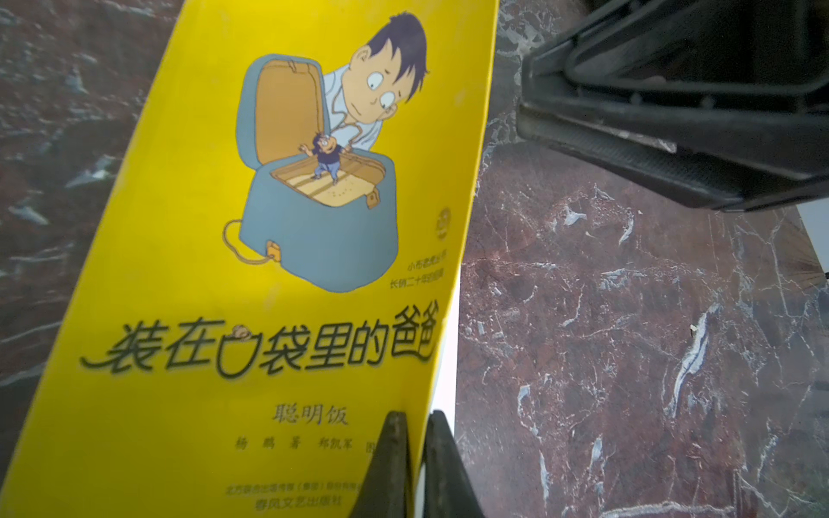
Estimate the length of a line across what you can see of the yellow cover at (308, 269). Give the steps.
True size ≈ 13.0 cm
Edges: (99, 227), (450, 299)
Size in the image = sqrt((450 - 99)^2 + (299 - 227)^2) = 358 px
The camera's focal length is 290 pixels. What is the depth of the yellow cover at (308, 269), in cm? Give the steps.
Depth = focal length * true size / size in the image = 290 * 13.0 / 358 = 10.5 cm
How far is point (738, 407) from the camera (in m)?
0.249
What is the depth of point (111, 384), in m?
0.095
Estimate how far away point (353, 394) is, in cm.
10.1
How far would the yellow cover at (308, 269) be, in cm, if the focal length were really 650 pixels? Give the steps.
Depth = focal length * true size / size in the image = 650 * 13.0 / 358 = 23.6 cm
